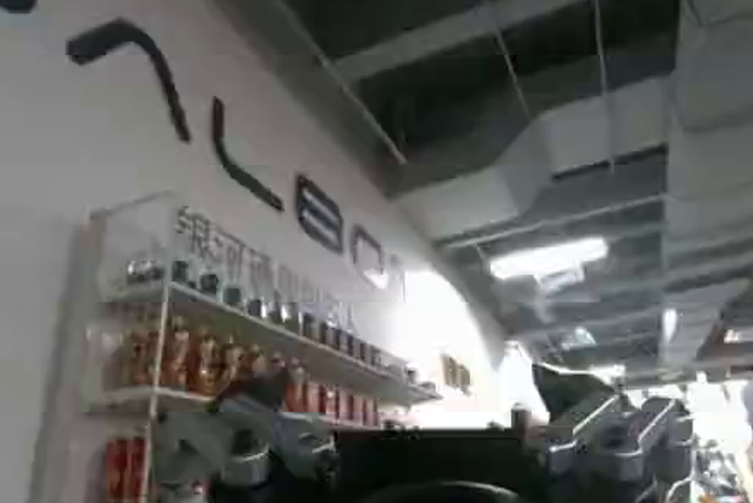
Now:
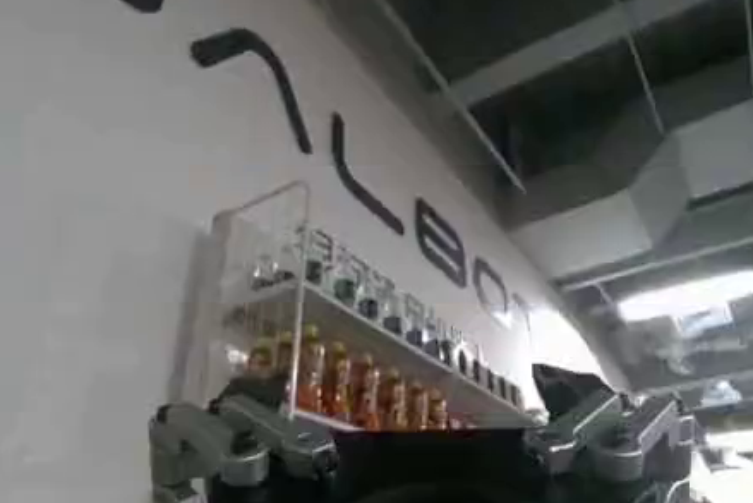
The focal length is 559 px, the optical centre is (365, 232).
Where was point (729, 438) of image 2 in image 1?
hidden
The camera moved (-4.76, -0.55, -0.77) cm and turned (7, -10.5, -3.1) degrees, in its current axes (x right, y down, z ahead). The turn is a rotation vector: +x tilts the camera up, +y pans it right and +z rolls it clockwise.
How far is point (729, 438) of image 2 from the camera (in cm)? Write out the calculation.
In image 1: hidden, so can't triangulate
Depth by eye ≈ 608.2 cm
